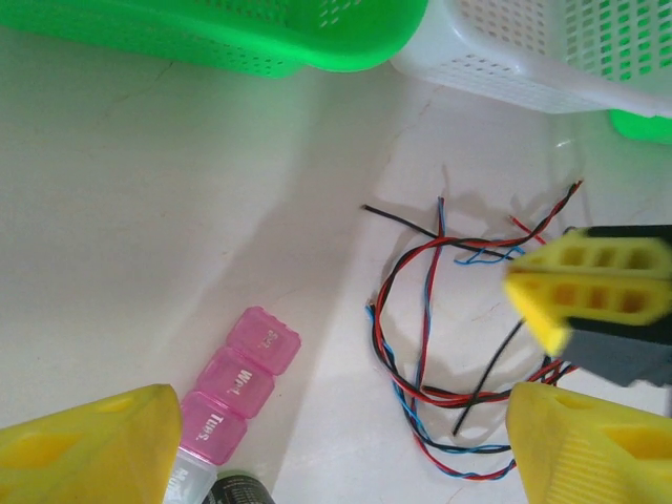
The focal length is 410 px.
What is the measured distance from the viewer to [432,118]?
1.110ft

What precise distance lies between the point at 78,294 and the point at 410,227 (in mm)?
226

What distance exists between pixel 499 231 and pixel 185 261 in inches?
10.28

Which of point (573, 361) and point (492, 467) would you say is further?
point (492, 467)

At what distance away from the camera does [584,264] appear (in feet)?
0.578

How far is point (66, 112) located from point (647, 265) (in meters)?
0.294

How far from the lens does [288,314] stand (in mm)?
276

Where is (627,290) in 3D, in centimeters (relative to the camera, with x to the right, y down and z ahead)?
(11.1, 1.5, 15.6)

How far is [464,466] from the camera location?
32.9 cm

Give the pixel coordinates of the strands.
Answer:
(420, 352)

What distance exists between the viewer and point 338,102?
30.2 centimetres

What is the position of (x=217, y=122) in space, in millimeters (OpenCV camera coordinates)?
(-76, -83, 264)

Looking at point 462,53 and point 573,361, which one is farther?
point 462,53

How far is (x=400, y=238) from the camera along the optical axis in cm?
31.7

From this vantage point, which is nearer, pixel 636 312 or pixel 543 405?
pixel 543 405

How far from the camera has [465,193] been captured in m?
0.348

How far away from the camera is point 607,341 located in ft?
0.507

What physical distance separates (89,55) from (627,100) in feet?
1.126
